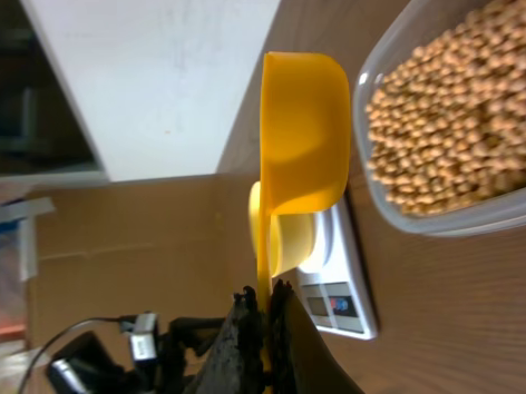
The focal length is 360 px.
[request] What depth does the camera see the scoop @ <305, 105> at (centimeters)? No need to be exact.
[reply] Maybe 11 centimetres.
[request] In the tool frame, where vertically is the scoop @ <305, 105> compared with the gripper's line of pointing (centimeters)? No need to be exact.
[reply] I'd say 5 centimetres up.
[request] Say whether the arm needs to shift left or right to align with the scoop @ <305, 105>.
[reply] Right, I think.
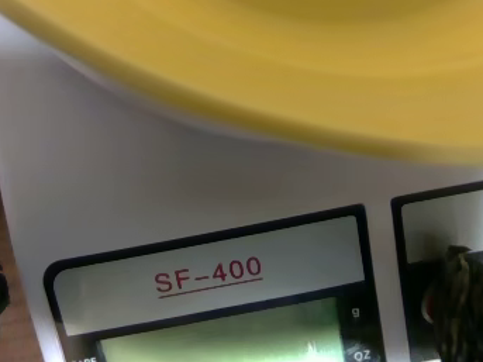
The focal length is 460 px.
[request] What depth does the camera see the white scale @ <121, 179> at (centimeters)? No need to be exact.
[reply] Maybe 9 centimetres.
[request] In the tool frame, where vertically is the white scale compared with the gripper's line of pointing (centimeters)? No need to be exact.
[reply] I'd say 2 centimetres up.
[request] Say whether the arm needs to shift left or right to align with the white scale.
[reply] Left, I think.
